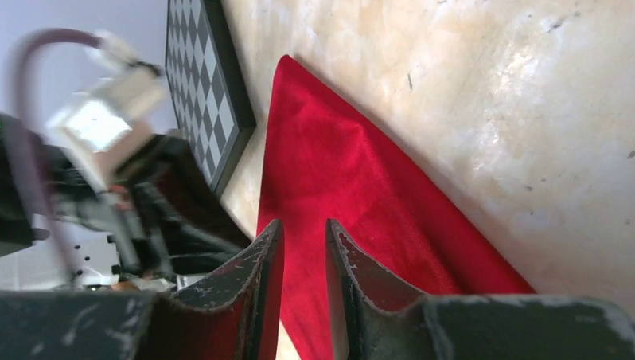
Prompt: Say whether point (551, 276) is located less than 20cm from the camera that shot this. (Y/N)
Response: Y

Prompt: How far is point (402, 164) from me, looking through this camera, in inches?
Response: 6.2in

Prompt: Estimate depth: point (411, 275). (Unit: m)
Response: 0.162m

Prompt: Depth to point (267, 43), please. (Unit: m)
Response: 0.277m

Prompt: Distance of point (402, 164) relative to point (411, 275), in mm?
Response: 52mm

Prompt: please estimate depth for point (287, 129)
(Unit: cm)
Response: 24.6cm

